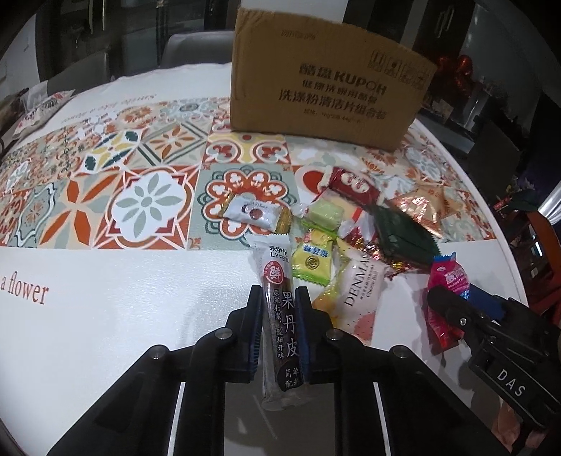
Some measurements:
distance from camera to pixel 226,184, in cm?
19.4 cm
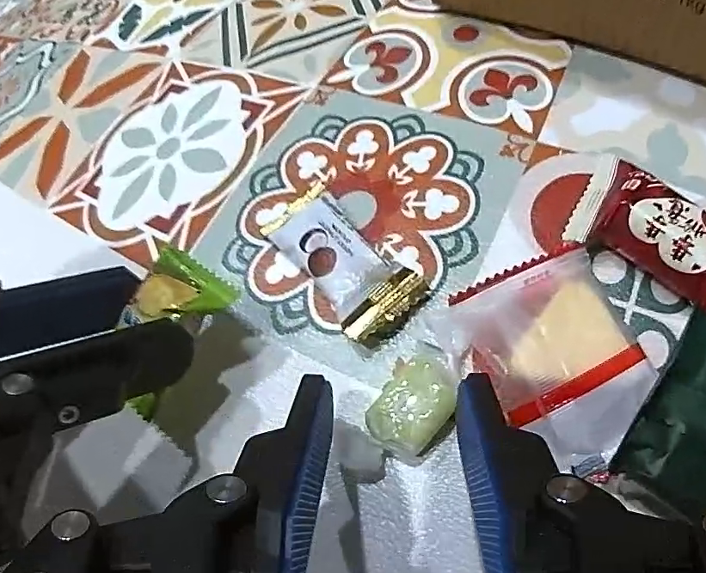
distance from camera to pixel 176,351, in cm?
13.1 cm
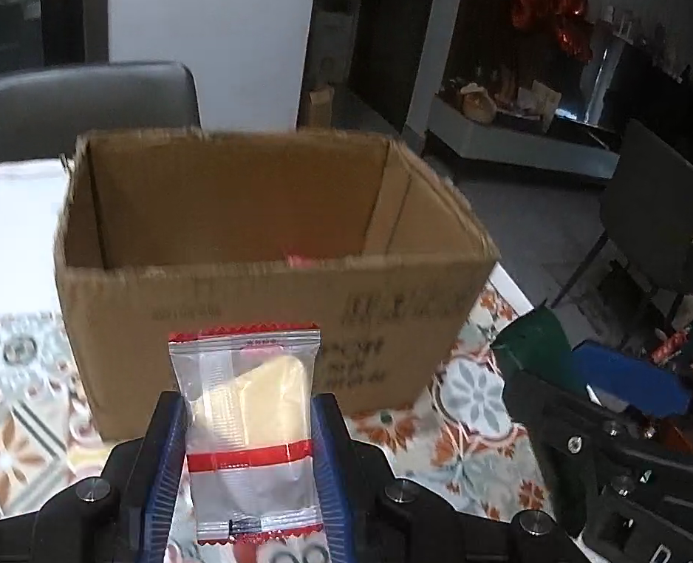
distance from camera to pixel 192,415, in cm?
11.4 cm
